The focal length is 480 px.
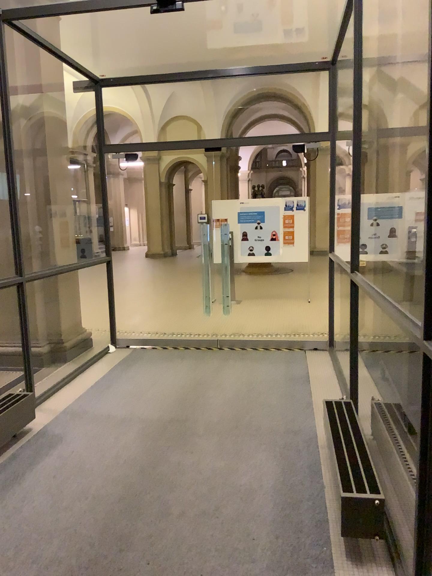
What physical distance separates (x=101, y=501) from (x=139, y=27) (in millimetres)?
3753

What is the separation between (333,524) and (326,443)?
1.63 ft

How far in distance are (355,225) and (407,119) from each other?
5.42 ft

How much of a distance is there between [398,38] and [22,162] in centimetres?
362

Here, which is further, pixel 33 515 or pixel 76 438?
pixel 76 438

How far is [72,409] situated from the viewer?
13.1ft

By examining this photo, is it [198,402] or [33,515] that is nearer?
[33,515]

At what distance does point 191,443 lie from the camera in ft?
11.1

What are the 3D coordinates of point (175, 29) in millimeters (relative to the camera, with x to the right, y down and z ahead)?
(-353, -2250, 4258)

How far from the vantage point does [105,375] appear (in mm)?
4805

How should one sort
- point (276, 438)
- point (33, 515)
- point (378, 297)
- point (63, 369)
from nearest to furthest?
point (378, 297) < point (33, 515) < point (276, 438) < point (63, 369)

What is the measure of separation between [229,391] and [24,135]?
2.90m

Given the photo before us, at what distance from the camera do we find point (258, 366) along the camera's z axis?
195 inches

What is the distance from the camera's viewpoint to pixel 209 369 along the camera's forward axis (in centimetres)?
494

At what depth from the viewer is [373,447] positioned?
2975 millimetres

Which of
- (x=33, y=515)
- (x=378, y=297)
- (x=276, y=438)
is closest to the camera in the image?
(x=378, y=297)

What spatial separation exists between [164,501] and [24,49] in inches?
149

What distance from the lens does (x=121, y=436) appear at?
138 inches

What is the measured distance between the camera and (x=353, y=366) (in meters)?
2.93

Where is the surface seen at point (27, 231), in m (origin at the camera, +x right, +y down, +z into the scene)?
(-1.68, -0.45, 4.27)

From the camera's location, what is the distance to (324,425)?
117 inches

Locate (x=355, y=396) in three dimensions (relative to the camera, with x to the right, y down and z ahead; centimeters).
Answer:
(85, 70, 290)

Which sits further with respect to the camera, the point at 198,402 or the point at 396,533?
the point at 198,402
